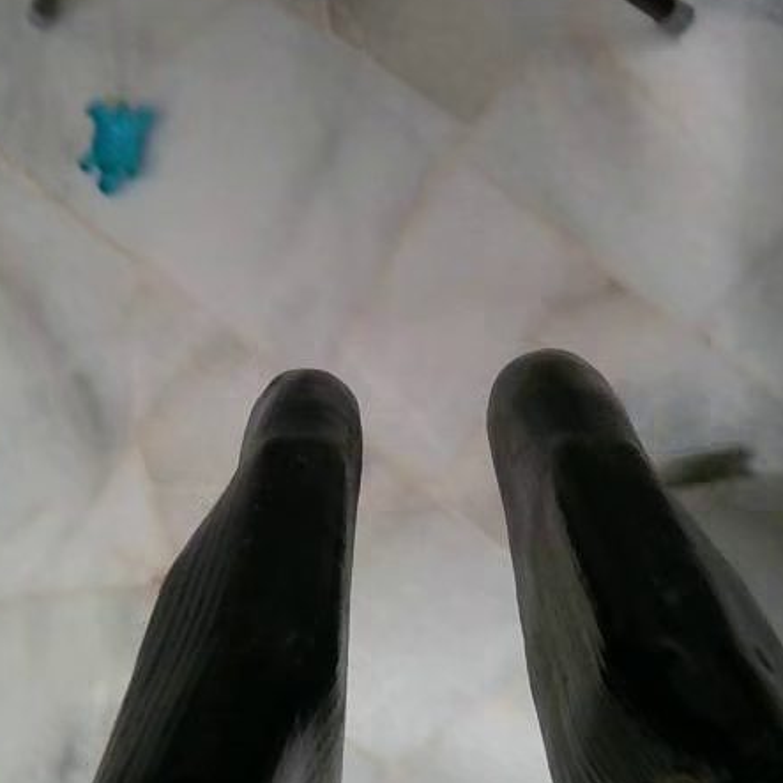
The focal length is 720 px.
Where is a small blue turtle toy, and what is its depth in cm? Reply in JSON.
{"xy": [121, 131], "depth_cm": 68.9}
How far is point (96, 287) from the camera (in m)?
0.709
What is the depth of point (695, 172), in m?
0.620
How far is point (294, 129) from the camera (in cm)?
68.2
